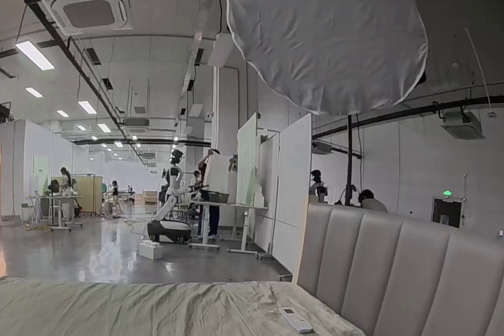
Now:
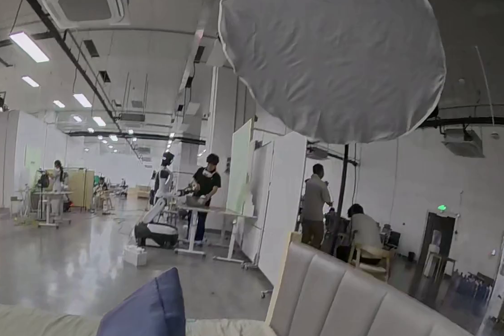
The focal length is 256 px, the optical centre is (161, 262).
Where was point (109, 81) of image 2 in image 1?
[112, 88]
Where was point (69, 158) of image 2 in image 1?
[75, 166]
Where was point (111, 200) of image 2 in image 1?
[119, 205]
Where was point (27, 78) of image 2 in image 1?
[30, 89]
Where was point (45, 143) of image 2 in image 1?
[52, 152]
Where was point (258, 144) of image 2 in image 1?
[264, 138]
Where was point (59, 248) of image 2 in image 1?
[72, 250]
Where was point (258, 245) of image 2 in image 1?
[271, 234]
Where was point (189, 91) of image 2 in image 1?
[190, 94]
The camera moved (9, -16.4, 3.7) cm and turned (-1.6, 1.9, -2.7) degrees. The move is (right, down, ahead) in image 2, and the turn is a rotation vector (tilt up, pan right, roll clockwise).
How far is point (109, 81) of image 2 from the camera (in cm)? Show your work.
In image 1: (112, 88)
Lens distortion: too large to triangulate
Depth: about 640.8 cm
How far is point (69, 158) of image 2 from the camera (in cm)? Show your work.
In image 1: (75, 166)
Lens distortion: too large to triangulate
Depth: about 661.8 cm
